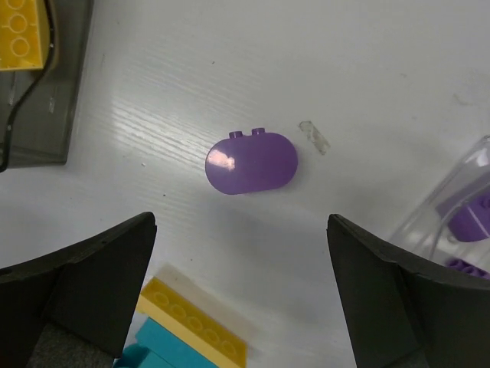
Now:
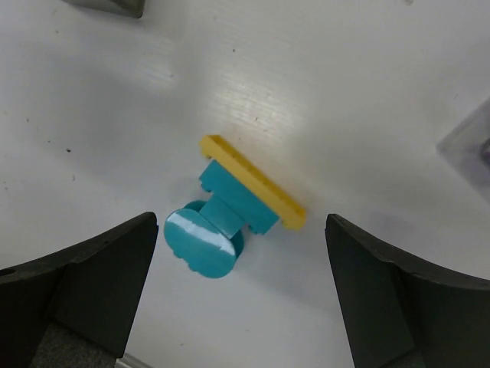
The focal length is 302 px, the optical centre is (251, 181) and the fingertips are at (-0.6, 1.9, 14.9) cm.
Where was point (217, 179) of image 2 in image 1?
[153, 335]
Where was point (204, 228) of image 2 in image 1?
out of view
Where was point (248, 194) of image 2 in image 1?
[186, 348]
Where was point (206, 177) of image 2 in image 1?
[142, 334]
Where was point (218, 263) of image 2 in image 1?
out of view
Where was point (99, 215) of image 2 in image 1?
out of view
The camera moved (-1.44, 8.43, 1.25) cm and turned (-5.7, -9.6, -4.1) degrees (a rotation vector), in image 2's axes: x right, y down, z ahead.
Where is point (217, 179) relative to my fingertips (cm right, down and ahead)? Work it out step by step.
Same point in image 1: (153, 335)
Lens distortion: small
Without the rotation = (153, 335) rotated by (5.7, 9.6, 4.1) degrees = (201, 289)
Shift in y = 289 − 179 = 110 px
Pixels from centre = 289 − 181 = 108 px
Depth = (focal length × move down − pixels from centre × move ahead) / shift = (302 × 8.43 − 108 × 1.25) / 110 = (2545.86 − 135) / 110 = 2410.86 / 110 = 21.9 cm
Right of the camera = (x − centre x) × depth / focal length = (217 − 251) × 21.9 / 302 = -2.5 cm
Down from the camera = (y − centre y) × depth / focal length = (179 − 181) × 21.9 / 302 = -0.1 cm
From the fingertips = (right, down, depth) − fingertips = (-2.5, -0.1, 21.9) − (-0.6, 1.9, 14.9) = (-1.9, -2.0, 7.0) cm
Between the fingers? no
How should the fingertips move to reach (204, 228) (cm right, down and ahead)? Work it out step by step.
Same point in image 1: out of view, so can't triangulate
Depth by eye ≈ 22.3 cm
Right of the camera = (x − centre x) × depth / focal length = (204 − 251) × 22.3 / 302 = -3.5 cm
Down from the camera = (y − centre y) × depth / focal length = (228 − 181) × 22.3 / 302 = 3.5 cm
From the fingertips = (right, down, depth) − fingertips = (-3.5, 3.5, 22.3) − (-0.6, 1.9, 14.9) = (-2.9, 1.6, 7.4) cm
Between the fingers? no
